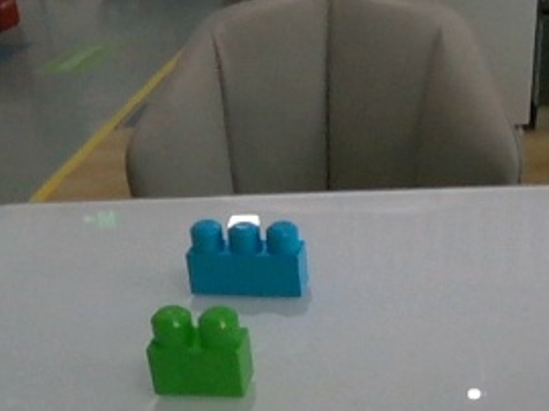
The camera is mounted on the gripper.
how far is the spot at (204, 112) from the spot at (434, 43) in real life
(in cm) approximately 30.2 centimeters
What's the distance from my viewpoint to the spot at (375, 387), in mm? approximately 545 millimeters
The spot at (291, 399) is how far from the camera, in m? approximately 0.540 meters
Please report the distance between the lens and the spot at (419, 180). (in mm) approximately 1062 millimeters
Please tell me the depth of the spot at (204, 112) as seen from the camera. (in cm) approximately 106.5 centimeters
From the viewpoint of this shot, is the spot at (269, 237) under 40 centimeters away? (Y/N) N
